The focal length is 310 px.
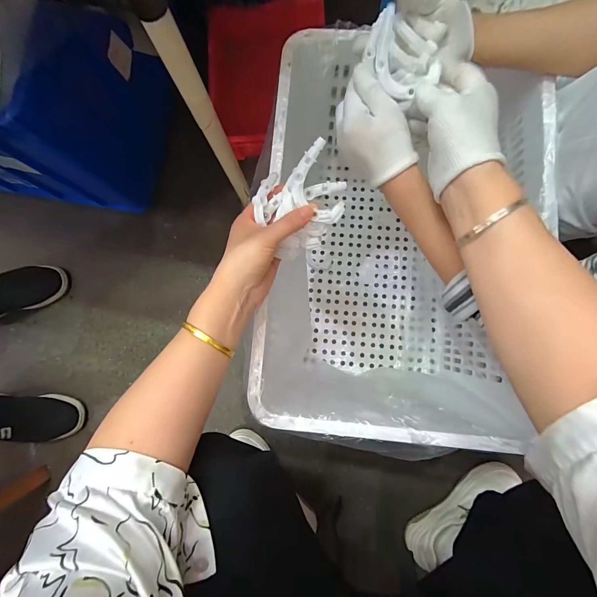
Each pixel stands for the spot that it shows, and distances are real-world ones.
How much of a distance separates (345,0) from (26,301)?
1058 mm

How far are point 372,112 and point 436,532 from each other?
2.286 feet

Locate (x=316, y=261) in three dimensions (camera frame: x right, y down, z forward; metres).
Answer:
(0.040, -0.083, 0.700)

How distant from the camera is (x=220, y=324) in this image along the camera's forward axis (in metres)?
0.307

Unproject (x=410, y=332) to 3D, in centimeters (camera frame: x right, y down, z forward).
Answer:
(24.2, 7.3, 67.0)

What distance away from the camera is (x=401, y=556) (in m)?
0.619

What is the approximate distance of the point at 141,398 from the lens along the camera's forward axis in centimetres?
26.9

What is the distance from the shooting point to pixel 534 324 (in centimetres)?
23.1

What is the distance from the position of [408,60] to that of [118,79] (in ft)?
1.811

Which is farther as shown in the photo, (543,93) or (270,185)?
(543,93)

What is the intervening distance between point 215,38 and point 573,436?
3.026 feet

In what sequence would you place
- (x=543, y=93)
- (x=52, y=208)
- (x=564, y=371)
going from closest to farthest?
(x=564, y=371) → (x=543, y=93) → (x=52, y=208)

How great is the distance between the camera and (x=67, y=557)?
19.3cm

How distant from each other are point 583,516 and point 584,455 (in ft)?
0.120

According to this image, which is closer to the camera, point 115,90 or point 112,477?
point 112,477

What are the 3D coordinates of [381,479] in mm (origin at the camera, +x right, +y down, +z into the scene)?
(178, 389, 670)

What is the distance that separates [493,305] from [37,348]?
0.950 m

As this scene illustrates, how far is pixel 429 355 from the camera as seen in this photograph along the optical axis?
2.174ft

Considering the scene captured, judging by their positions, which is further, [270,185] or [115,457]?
[270,185]

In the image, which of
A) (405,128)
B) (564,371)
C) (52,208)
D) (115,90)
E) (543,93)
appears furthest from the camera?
(52,208)

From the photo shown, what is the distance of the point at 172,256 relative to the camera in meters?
0.750

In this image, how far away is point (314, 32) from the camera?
1.435 ft

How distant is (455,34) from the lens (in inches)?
14.64
